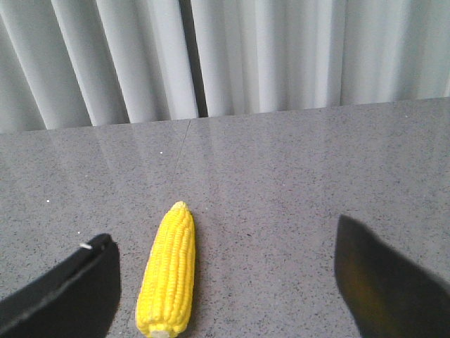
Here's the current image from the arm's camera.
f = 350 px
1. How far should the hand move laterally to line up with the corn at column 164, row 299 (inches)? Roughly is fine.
2 inches left
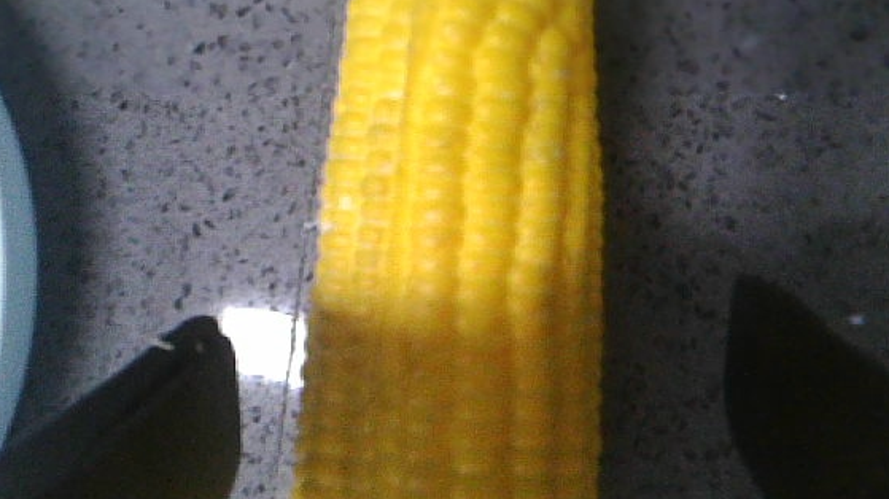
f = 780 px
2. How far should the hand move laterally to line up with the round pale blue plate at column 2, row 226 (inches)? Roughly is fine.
4 inches left
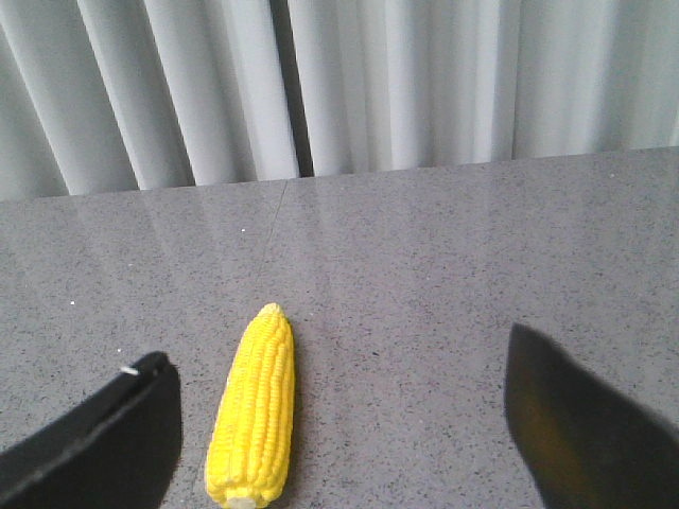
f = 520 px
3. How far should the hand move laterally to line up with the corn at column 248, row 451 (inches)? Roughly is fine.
2 inches left
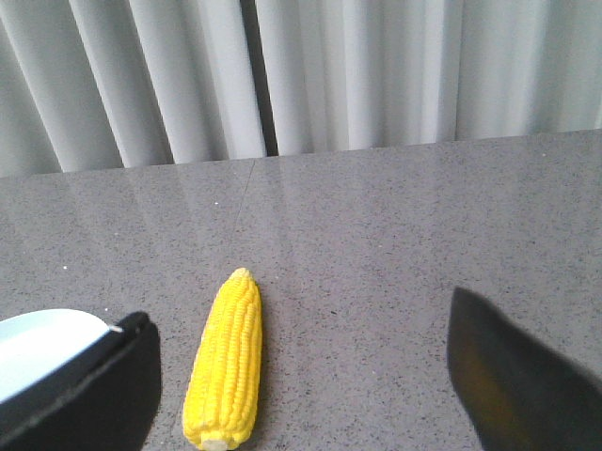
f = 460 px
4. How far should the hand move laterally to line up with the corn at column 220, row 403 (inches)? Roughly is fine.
2 inches left
